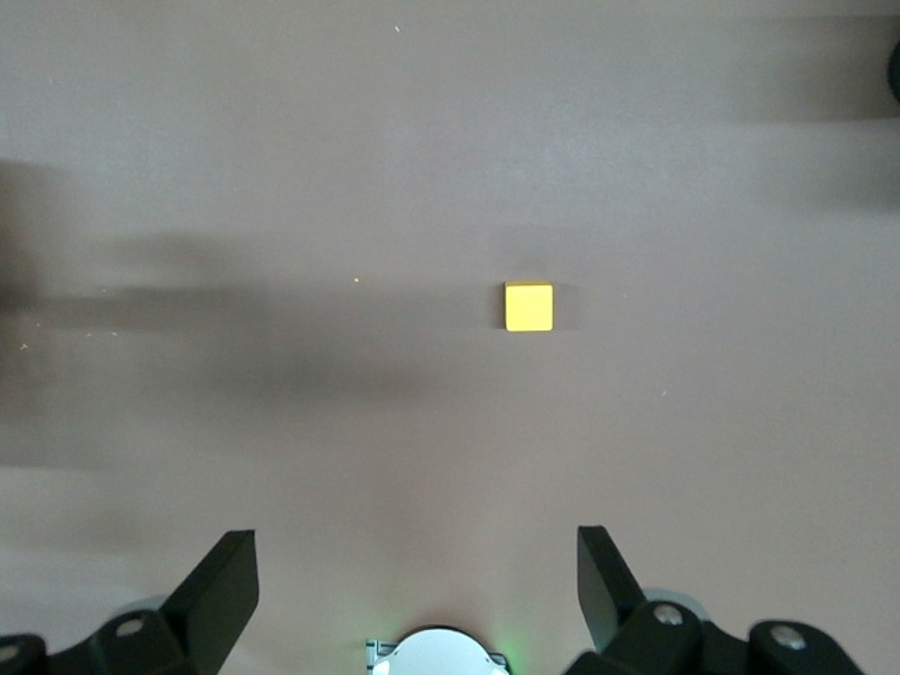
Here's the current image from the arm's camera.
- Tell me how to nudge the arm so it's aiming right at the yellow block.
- Adjust 9.7 cm to the right and 5.4 cm up.
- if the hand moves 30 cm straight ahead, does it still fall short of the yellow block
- Yes
